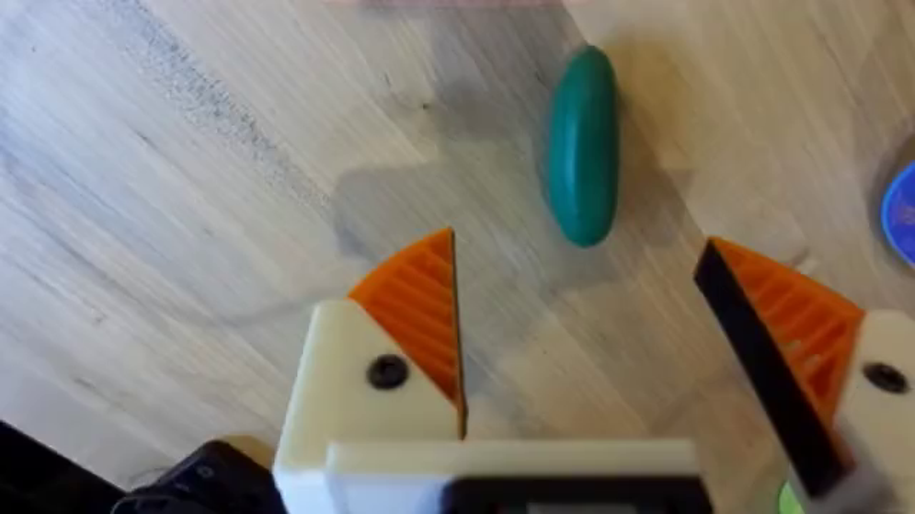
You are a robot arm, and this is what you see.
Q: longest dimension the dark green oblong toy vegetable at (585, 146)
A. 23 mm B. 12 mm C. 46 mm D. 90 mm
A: D
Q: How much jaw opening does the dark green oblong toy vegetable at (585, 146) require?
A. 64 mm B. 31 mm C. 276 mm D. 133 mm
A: B
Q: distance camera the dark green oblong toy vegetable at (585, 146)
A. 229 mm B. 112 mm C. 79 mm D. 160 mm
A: A
